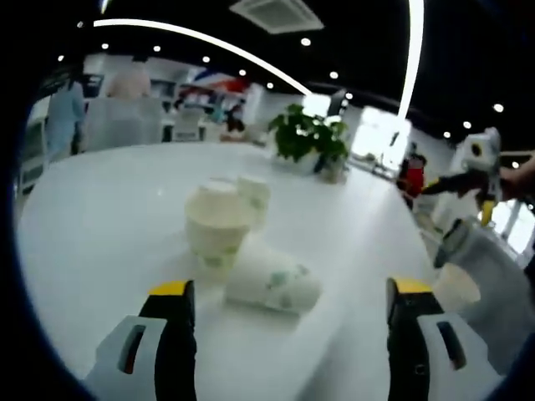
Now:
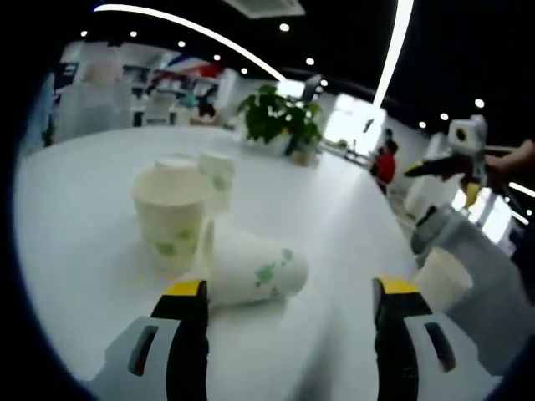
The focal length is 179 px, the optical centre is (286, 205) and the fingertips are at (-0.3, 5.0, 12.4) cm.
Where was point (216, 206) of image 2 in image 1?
[252, 224]
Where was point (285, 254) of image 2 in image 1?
[300, 269]
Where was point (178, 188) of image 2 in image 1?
[223, 211]
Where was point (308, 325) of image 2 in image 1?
[319, 338]
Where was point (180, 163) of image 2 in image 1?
[222, 187]
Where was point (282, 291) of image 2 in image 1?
[296, 306]
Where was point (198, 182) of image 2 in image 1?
[240, 206]
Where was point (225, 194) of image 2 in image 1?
[260, 214]
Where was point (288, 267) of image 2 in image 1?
[302, 283]
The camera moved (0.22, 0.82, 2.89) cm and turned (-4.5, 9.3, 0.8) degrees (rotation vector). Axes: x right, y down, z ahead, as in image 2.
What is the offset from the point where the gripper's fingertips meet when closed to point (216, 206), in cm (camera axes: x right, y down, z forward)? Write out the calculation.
In image 1: (252, 224)
Lens distortion: small
Corrected for the turn = (252, 224) rotated by (4.5, -9.3, -0.8) degrees = (221, 211)
Disparity in x = 221 - 216 = 5 px, too small to triangulate
Depth: about 25.4 cm
Right of the camera: about -10.6 cm
Down from the camera: about 0.2 cm
From the fingertips = (right, down, depth) - fingertips = (-10.6, 0.2, 25.4) - (-0.3, 5.0, 12.4) = (-10.3, -4.8, 13.0) cm
Between the fingers? no
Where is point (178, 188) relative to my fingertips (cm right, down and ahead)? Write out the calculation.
In image 1: (223, 211)
Lens distortion: too large to triangulate
Depth: about 13.2 cm
Right of the camera: about -9.2 cm
Down from the camera: about -1.5 cm
From the fingertips = (right, down, depth) - fingertips = (-9.2, -1.5, 13.2) - (-0.3, 5.0, 12.4) = (-8.9, -6.5, 0.8) cm
Between the fingers? no
